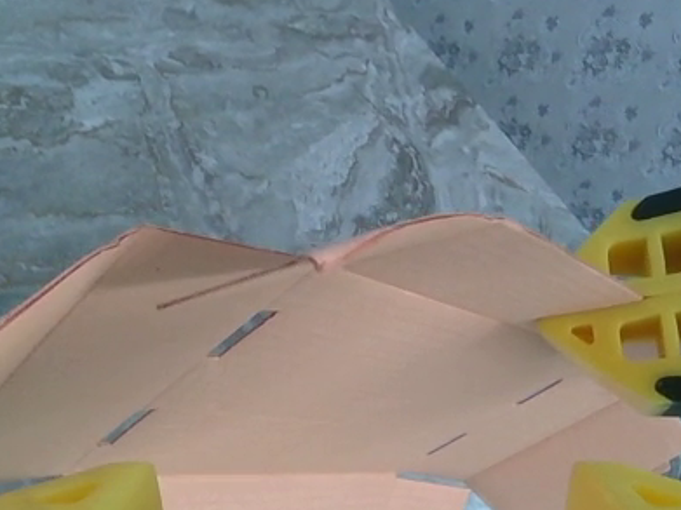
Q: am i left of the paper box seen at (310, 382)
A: No.
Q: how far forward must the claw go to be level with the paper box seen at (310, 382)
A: Approximately 7.6 centimeters.
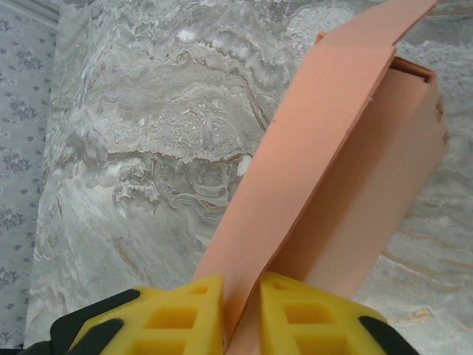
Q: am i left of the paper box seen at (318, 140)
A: Yes.
